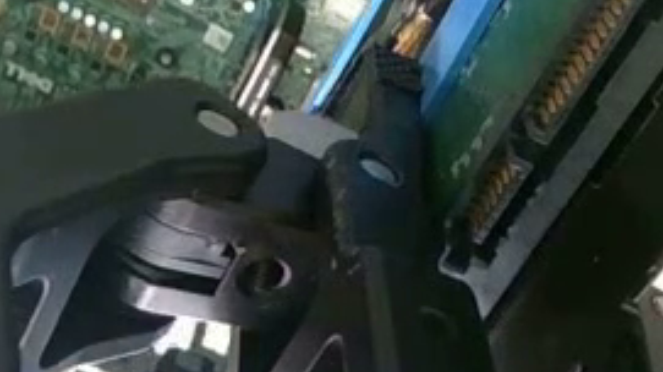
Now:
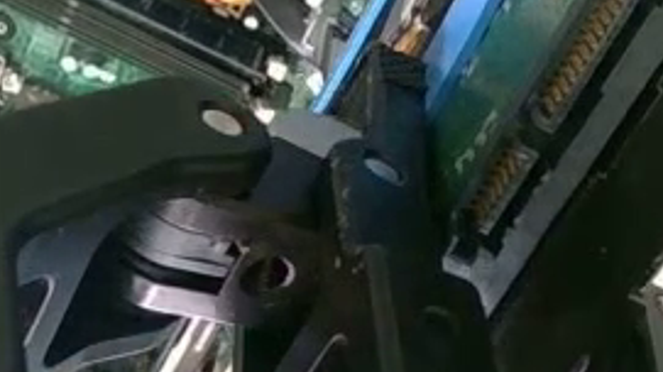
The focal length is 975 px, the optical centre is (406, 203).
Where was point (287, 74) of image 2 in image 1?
out of view
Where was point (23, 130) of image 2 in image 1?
on the gripper
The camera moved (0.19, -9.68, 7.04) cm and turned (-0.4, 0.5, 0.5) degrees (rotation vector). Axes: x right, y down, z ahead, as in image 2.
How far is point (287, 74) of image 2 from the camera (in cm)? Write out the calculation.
In image 1: out of view, so can't triangulate
Estimated depth ≈ 38.6 cm
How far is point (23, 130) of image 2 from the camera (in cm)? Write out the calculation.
In image 1: it moves with the camera, so can't triangulate
Estimated depth ≈ 9.1 cm
